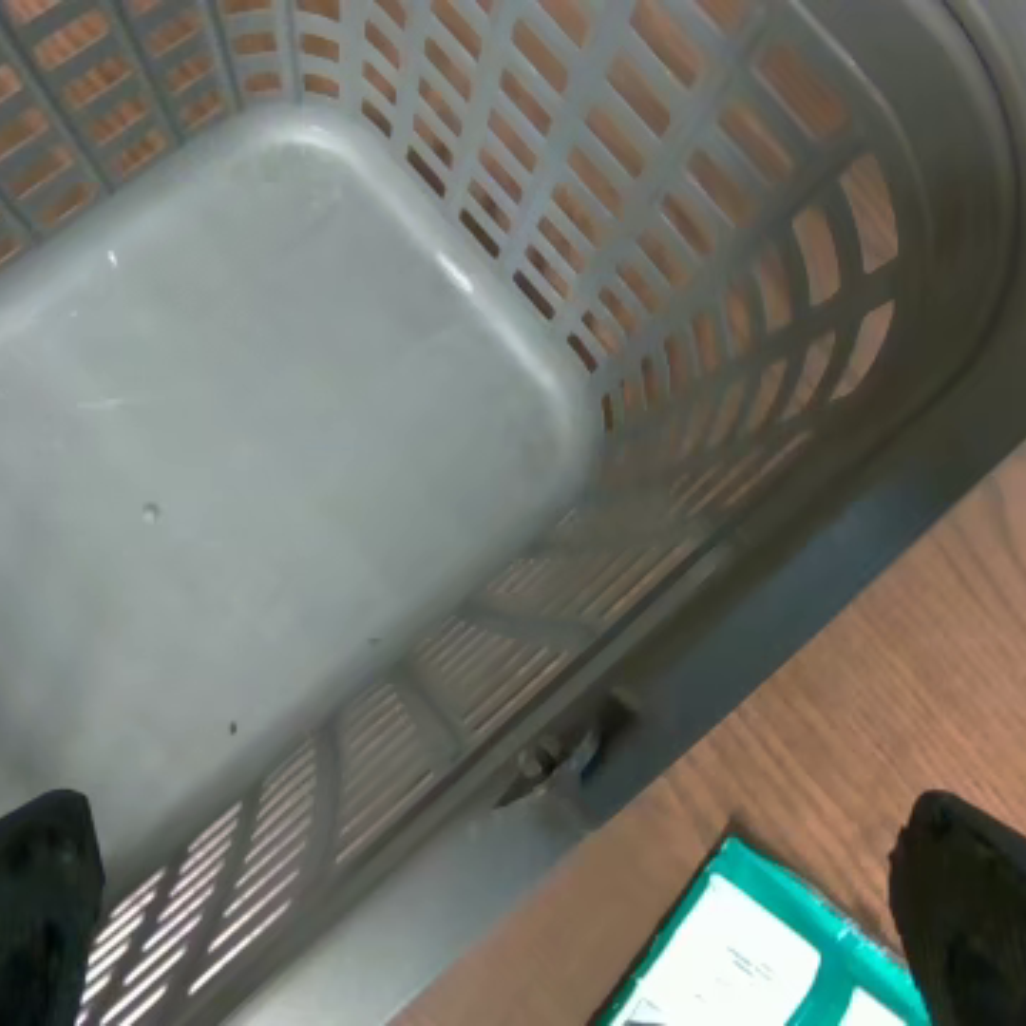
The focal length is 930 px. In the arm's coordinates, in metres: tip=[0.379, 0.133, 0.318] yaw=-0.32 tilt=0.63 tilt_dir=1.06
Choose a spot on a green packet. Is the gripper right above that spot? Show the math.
Green packet: pixel (773, 956)
Going straight down, the gripper lands at: (430, 763)
Error right in the image ≈ 0.172 m
Error up in the image ≈ -0.109 m
Image right, in the arm's axes = (cos(yaw), sin(yaw)) = (cos(-0.32), sin(-0.32)) = (0.949, -0.315)
Image up, in the arm's axes = (-sin(yaw), cos(yaw)) = (0.315, 0.949)
Move = error right × image right + error up × image up = 0.172 × (0.949, -0.315) + (-0.109) × (0.315, 0.949) = (0.129, -0.158) m
New position = tip + move = (0.379, 0.133) + (0.129, -0.158) = (0.508, -0.025) m
Distance to move = √(0.129² + (-0.158)²) = 0.204 m
Lined up (within 0.02 m)? 0.204 ≥ 0.02, so no
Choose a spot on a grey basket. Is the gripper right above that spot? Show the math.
Grey basket: pixel (146, 514)
Going straight down, the gripper lands at: (430, 763)
Error right in the image ≈ -0.107 m
Error up in the image ≈ 0.081 m
Image right, in the arm's axes = (cos(yaw), sin(yaw)) = (cos(-0.32), sin(-0.32)) = (0.949, -0.315)
Image up, in the arm's axes = (-sin(yaw), cos(yaw)) = (0.315, 0.949)
Move = error right × image right + error up × image up = -0.107 × (0.949, -0.315) + 0.081 × (0.315, 0.949) = (-0.076, 0.111) m
New position = tip + move = (0.379, 0.133) + (-0.076, 0.111) = (0.303, 0.244) m
Distance to move = √((-0.076)² + 0.111²) = 0.135 m
Lined up (within 0.02 m)? 0.135 ≥ 0.02, so no
